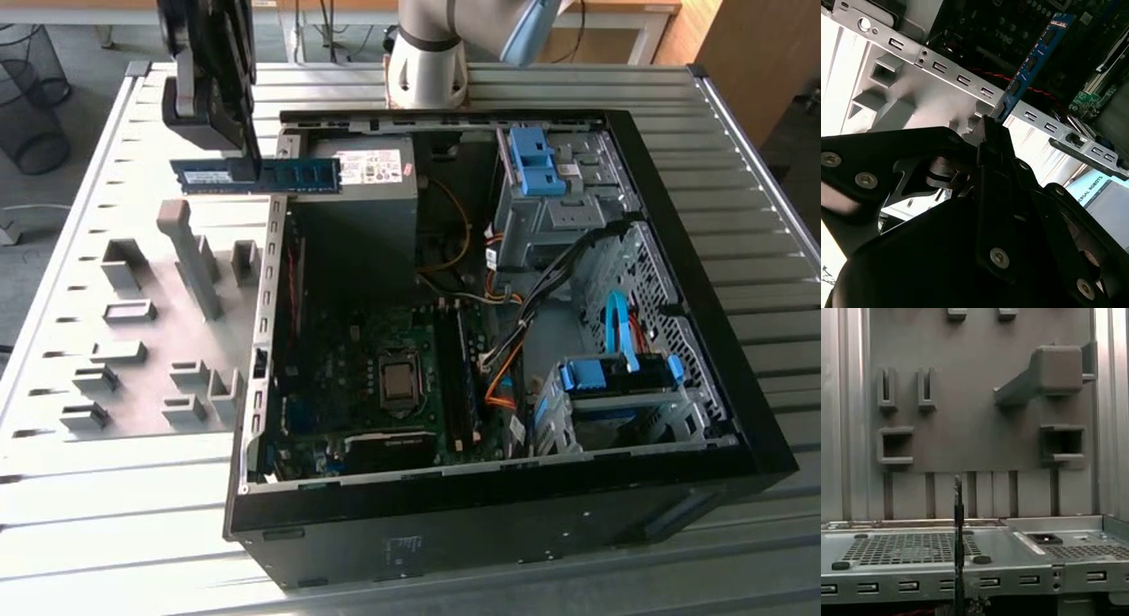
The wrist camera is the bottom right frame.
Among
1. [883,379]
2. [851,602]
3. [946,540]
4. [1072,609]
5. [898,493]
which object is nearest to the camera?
[851,602]

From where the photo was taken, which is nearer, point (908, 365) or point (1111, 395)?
point (908, 365)

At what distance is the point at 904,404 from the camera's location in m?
0.386

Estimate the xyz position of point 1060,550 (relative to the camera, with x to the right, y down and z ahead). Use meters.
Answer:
(0.064, 0.067, 0.330)

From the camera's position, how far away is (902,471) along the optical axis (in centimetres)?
39.1

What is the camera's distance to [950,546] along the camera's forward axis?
291 millimetres

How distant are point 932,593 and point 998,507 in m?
0.183

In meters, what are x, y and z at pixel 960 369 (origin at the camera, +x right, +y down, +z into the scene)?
(-0.014, -0.087, 0.393)

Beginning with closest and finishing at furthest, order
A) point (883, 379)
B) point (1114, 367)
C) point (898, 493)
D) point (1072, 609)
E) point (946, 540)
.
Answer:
1. point (1072, 609)
2. point (946, 540)
3. point (883, 379)
4. point (898, 493)
5. point (1114, 367)

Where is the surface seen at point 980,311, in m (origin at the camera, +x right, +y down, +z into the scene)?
(0.005, -0.141, 0.393)

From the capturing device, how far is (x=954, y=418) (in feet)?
1.292

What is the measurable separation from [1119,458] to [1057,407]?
3.13 inches

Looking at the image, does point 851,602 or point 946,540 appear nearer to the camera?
point 851,602

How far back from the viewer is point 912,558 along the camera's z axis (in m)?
0.259

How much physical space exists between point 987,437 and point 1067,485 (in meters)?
0.090

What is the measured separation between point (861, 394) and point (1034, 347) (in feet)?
0.552

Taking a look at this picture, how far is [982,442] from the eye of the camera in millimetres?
398

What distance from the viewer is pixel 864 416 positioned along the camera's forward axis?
388 millimetres

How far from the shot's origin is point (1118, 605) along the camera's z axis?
0.813 ft

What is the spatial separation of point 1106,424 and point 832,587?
29.9 centimetres

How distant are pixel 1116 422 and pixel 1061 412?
5.7 centimetres

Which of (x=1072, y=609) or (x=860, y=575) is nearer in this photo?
(x=860, y=575)

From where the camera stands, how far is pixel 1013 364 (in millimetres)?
399
